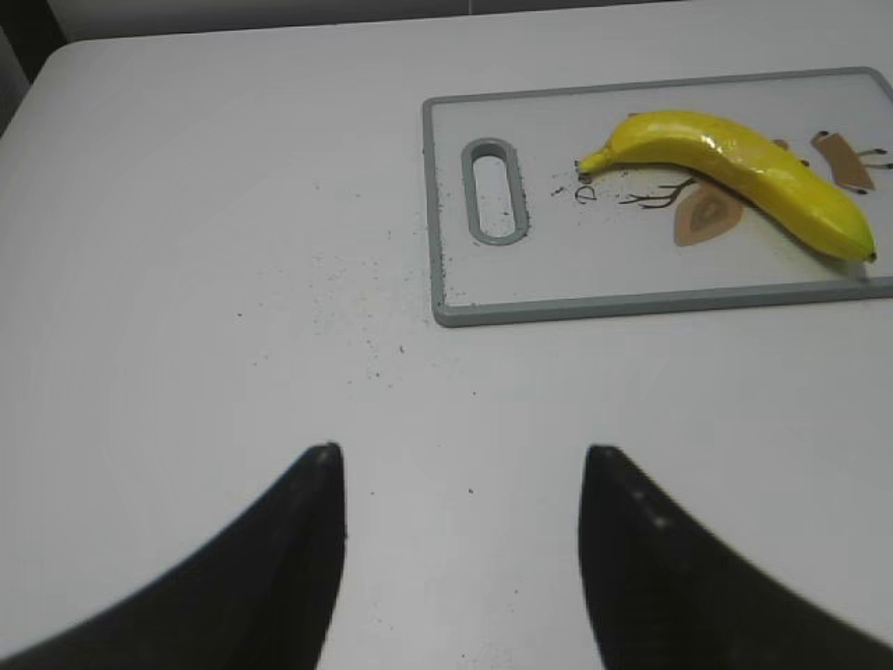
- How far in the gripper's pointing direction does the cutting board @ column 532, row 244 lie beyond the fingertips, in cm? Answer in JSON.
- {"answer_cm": 33.9}
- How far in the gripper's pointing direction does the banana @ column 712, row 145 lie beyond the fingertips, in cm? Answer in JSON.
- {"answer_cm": 36.7}
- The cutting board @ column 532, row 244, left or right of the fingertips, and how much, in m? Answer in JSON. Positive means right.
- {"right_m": 0.050}
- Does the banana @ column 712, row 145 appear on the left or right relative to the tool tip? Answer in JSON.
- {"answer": "right"}
